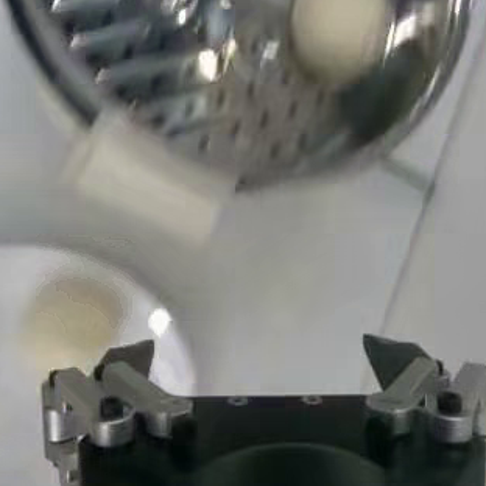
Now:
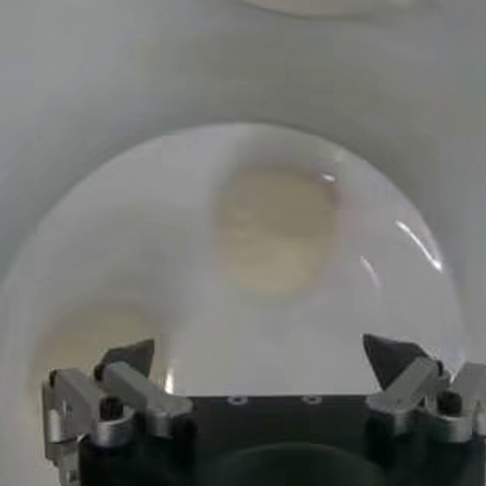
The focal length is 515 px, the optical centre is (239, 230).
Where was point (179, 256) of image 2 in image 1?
out of view
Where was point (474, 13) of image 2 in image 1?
[269, 200]
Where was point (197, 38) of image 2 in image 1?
[48, 173]
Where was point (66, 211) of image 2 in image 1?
out of view
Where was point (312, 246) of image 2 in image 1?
[95, 347]
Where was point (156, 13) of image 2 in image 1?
[21, 148]
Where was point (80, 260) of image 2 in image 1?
out of view
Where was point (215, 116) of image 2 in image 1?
[47, 234]
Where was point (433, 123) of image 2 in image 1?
[217, 274]
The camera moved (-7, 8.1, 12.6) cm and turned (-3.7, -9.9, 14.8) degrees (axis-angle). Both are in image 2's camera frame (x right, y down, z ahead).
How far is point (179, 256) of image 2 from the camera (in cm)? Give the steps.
In image 1: out of view, so can't triangulate
Estimated depth ≈ 32.5 cm
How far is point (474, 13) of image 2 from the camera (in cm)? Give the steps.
In image 1: (269, 200)
Lens distortion: small
Without the rotation = (269, 200) rotated by (3.7, 9.9, -14.8) degrees = (346, 147)
Parallax in y = 147 − 13 = 134 px
Pixels from centre = 147 − 230 = -83 px
Depth = (focal length × move down − pixels from centre × move ahead) / parallax = (515 × 8.1 − (-83) × 12.6) / 134 = (4171.5 − (-1045.8)) / 134 = 5217.3 / 134 = 38.9 cm
